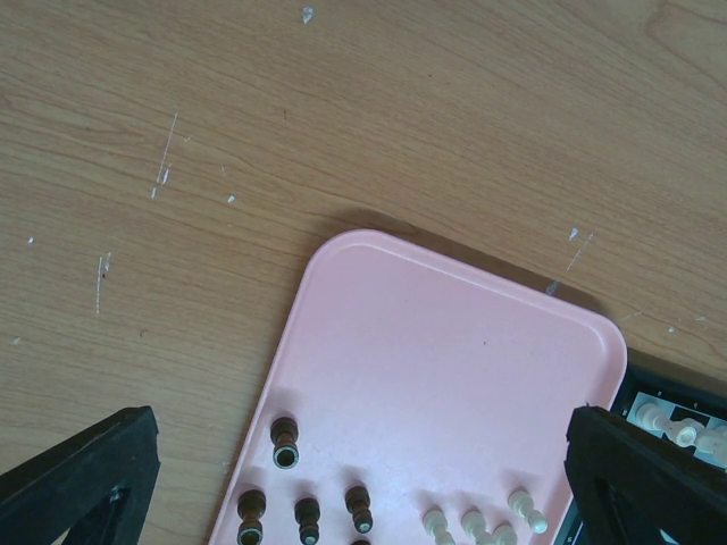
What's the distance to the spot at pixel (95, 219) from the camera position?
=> 232mm or so.
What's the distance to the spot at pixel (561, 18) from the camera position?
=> 262mm or so.
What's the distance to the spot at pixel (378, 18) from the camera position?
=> 244mm or so.
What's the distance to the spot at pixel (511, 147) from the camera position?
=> 268mm or so.
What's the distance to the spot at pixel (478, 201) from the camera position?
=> 270mm or so.
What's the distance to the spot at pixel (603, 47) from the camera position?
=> 270mm or so.
